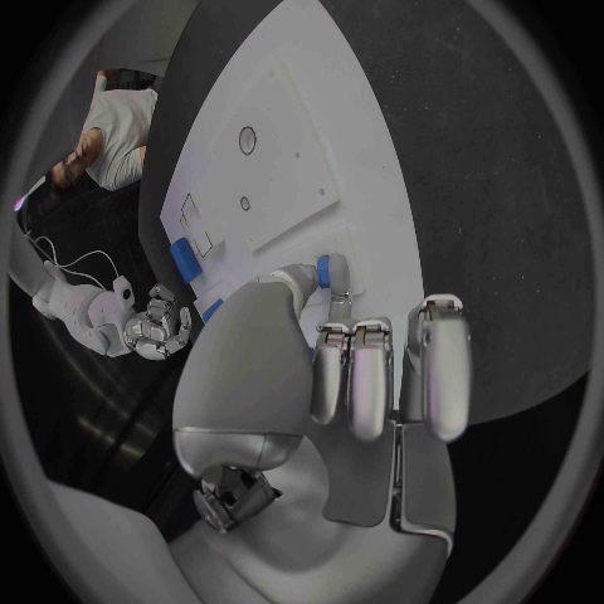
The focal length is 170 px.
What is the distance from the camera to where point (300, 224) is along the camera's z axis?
0.15 metres

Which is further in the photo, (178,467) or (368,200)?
(178,467)

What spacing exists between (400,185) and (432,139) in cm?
3.9

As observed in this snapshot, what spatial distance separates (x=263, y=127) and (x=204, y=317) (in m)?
0.21

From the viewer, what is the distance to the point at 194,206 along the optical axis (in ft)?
0.57

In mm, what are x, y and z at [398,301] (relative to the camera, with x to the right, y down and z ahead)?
(83, -1, 138)

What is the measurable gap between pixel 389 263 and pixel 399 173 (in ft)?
0.19

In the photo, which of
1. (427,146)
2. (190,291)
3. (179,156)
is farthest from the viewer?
(190,291)

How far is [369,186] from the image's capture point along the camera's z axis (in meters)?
0.11

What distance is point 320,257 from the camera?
143mm

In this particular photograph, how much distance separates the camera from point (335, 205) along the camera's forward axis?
127 millimetres

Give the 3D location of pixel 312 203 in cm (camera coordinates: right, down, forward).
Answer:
(0.7, -6.3, 12.7)

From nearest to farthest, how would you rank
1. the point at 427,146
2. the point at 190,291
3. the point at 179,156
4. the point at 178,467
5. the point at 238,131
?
1. the point at 427,146
2. the point at 238,131
3. the point at 179,156
4. the point at 190,291
5. the point at 178,467

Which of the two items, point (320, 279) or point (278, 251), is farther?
point (278, 251)

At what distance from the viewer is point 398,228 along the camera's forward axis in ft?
0.37

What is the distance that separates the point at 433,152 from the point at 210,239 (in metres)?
0.23

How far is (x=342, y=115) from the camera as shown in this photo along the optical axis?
93 mm

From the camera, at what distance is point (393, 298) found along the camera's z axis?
13.9cm

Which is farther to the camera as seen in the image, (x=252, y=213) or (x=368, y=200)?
(x=252, y=213)

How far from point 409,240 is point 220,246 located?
0.718ft

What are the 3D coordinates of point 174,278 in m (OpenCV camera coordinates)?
(-0.330, -0.049, 0.359)

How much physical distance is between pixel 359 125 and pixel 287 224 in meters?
0.09

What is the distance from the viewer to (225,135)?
0.428ft
